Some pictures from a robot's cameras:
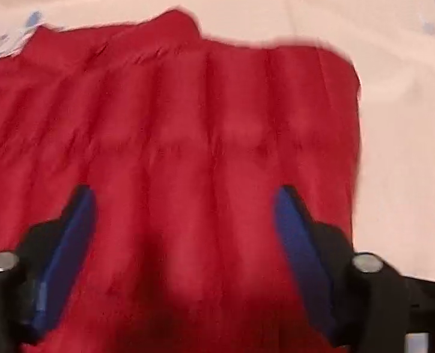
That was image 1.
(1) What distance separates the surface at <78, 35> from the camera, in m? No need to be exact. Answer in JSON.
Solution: {"result_m": 0.34}
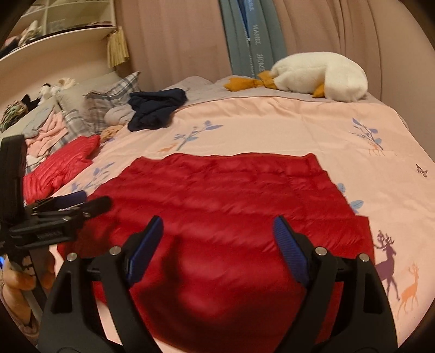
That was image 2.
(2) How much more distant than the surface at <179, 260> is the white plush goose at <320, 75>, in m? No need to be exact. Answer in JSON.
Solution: {"result_m": 0.40}
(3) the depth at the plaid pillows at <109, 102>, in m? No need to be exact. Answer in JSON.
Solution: {"result_m": 0.95}
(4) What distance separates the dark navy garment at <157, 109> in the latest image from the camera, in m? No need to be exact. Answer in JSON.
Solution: {"result_m": 0.69}
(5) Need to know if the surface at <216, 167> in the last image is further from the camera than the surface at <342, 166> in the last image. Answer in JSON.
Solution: {"result": false}
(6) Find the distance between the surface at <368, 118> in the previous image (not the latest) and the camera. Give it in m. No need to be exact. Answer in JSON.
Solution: {"result_m": 0.27}
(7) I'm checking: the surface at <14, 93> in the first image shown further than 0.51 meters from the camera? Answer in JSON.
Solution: {"result": false}
